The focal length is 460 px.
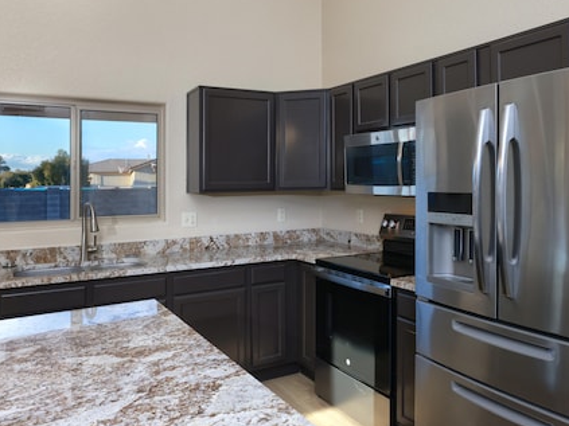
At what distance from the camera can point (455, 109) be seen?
199cm

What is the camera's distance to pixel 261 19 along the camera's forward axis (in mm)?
4000

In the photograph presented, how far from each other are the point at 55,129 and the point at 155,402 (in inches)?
114

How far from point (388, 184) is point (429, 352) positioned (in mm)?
1137

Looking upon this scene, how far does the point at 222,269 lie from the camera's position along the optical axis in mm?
3260

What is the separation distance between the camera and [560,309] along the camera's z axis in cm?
161

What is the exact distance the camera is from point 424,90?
2738 mm

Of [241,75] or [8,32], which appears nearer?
[8,32]

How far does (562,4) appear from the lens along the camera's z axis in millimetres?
2385

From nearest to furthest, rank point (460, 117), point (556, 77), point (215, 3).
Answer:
point (556, 77), point (460, 117), point (215, 3)

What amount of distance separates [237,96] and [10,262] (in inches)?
77.1

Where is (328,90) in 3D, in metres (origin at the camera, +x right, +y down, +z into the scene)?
(0.35, -0.96, 3.59)

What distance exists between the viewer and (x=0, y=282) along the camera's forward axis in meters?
2.62

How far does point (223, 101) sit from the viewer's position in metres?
3.47

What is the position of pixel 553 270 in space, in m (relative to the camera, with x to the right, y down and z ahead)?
(0.96, 0.21, 1.63)

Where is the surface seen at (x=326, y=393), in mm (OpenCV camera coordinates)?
(277, 1188, 3067)

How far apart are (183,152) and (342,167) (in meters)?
1.28

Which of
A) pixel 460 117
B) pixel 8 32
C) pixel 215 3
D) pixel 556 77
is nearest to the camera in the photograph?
pixel 556 77

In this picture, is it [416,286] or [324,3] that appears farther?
[324,3]

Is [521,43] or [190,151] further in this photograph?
[190,151]

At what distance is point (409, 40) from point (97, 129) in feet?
7.98

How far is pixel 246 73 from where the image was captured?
395 centimetres

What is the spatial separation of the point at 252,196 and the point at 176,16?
5.16ft
